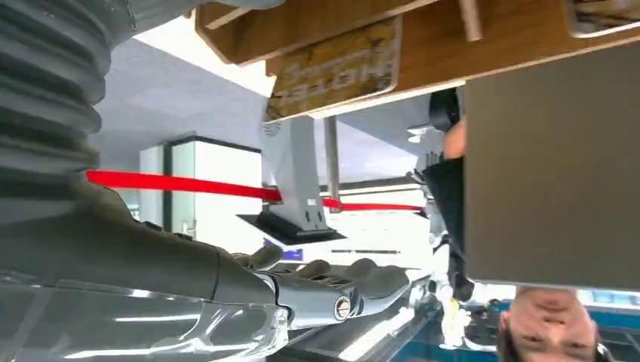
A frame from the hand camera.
Prompt: Estimate how far from the lens pixel (x=537, y=56) is.
Response: 4.7 in, roughly.

Prompt: Pixel (x=426, y=71) closer than pixel (x=540, y=273)? Write 1 for yes and 0 for no.
Response: 1

Prompt: Next, the distance between pixel (x=537, y=56) and pixel (x=418, y=65).
Response: I'd say 1.8 in.

Prompt: Guess how far pixel (x=418, y=65) is from the lens.
Response: Pixel (x=418, y=65) sits about 5.7 in away.

Prompt: Tell me the distance between the camera and pixel (x=519, y=47).
Response: 4.8 in, roughly.

Prompt: the depth at pixel (x=450, y=331)?
Response: That's 75.0 in.

